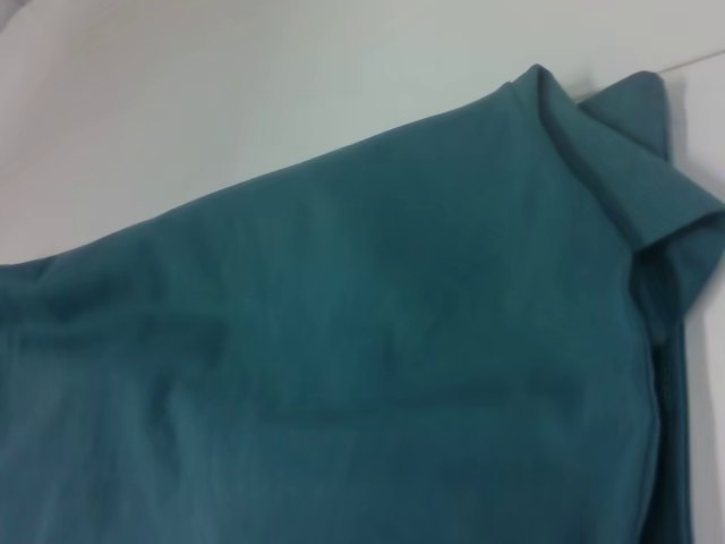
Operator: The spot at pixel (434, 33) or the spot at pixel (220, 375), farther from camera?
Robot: I'd go with the spot at pixel (434, 33).
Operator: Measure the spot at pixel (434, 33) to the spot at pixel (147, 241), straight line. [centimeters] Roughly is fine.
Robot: Close to 23 cm.
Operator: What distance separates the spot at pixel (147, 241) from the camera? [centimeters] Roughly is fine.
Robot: Maybe 46 cm.
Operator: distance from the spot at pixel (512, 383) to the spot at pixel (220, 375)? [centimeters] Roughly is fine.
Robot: Looks like 16 cm.
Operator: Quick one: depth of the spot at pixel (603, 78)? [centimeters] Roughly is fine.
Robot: The camera is 32 cm from the spot at pixel (603, 78).
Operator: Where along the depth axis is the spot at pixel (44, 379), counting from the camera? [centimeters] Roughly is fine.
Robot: 43 cm or so.
